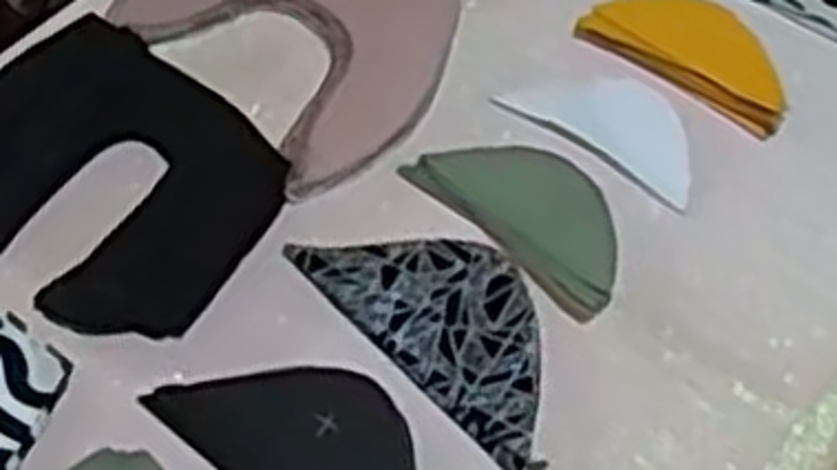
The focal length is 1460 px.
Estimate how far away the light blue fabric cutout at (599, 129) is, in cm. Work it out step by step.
Opposite edges: (501, 92), (689, 205)
Physical span ~ 10.8 cm
Apparent span = sqrt((689 - 501)**2 + (205 - 92)**2) = 219 px
Depth = focal length * physical span / apparent span = 1460 * 10.8 / 219 = 72.0 cm
